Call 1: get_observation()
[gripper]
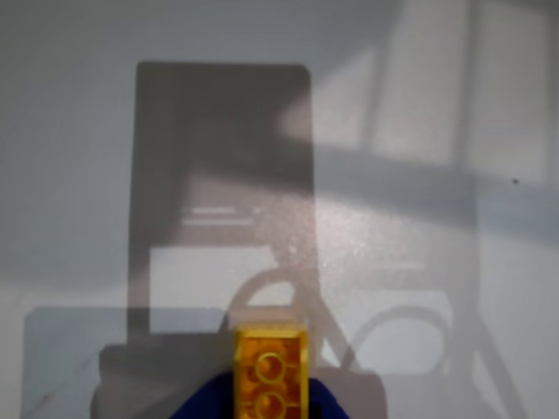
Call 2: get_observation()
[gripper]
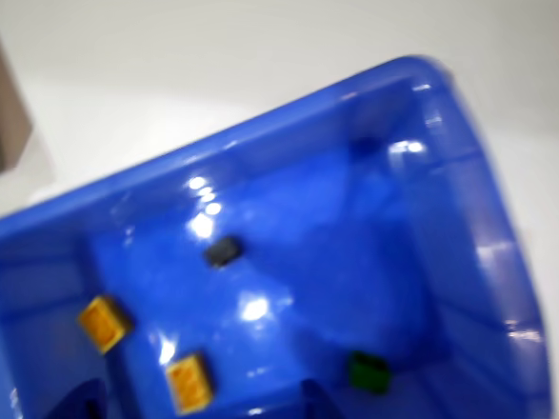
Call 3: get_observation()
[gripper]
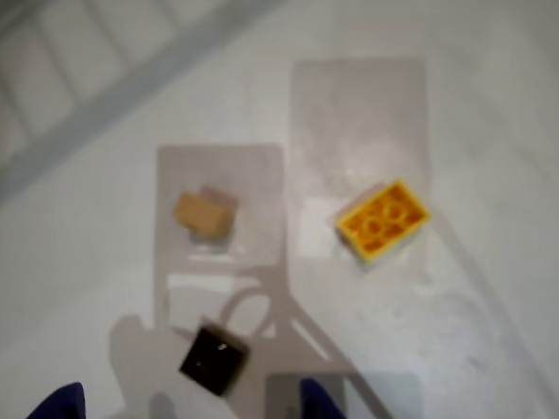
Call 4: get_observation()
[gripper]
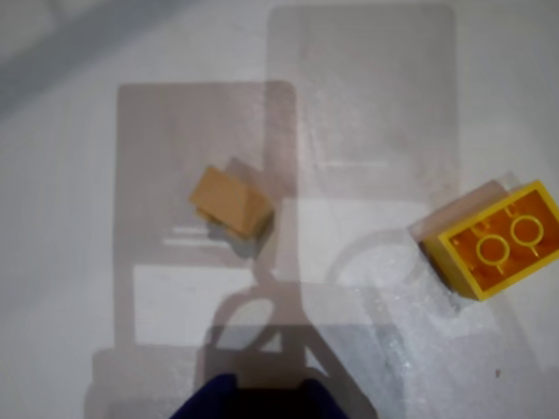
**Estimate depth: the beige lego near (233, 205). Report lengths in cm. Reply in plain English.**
Around 6.3 cm.

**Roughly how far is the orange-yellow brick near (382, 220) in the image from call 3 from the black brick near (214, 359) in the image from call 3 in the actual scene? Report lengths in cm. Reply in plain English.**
I'd say 6.8 cm.

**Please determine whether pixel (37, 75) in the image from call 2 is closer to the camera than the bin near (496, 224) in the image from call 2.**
No

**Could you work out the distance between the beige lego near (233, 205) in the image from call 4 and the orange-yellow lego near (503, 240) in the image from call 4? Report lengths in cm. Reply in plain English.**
approx 5.3 cm

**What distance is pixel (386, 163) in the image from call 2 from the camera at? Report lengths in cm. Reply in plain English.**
It's about 17.4 cm away.

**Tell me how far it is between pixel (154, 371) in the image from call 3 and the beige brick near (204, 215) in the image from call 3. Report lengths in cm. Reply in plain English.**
I'd say 5.9 cm.

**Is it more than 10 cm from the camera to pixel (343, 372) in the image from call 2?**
Yes

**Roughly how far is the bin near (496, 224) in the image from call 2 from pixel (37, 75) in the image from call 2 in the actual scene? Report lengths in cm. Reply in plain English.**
About 25.7 cm.

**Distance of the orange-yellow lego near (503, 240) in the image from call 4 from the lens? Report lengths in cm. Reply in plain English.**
Its depth is about 6.4 cm.

